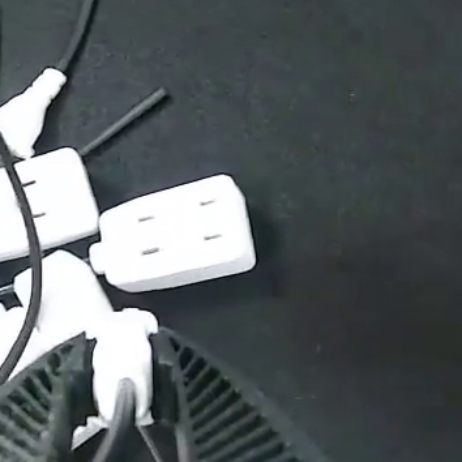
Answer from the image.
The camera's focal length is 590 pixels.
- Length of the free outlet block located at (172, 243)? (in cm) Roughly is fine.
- approximately 5 cm
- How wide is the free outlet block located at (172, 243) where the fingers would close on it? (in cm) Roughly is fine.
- approximately 3 cm
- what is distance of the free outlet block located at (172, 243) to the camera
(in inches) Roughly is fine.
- approximately 8 in
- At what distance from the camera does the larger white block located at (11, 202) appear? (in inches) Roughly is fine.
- approximately 8 in
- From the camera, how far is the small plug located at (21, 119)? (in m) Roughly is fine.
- approximately 0.23 m
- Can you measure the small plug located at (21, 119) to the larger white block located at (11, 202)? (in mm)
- approximately 43 mm
